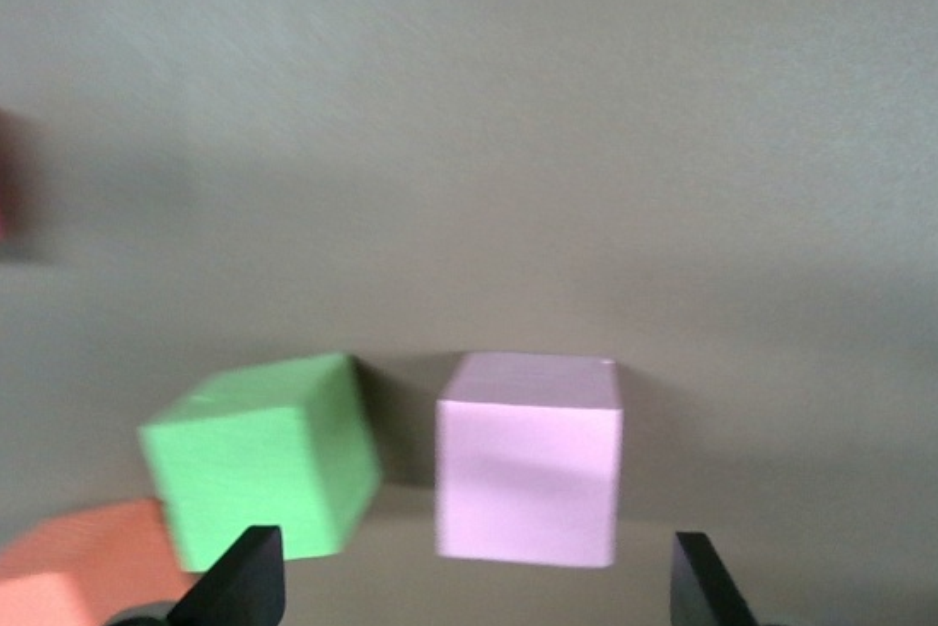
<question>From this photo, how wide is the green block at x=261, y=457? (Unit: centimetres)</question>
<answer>The estimated width of the green block at x=261, y=457 is 8.5 centimetres.</answer>
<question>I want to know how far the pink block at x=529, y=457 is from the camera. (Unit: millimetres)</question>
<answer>The estimated depth of the pink block at x=529, y=457 from the camera is 223 millimetres.</answer>
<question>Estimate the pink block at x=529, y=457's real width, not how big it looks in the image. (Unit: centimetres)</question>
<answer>For the pink block at x=529, y=457, the width is 6.3 centimetres.</answer>
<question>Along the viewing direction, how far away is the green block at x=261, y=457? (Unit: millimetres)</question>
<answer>The green block at x=261, y=457 sits 236 millimetres from the camera.</answer>
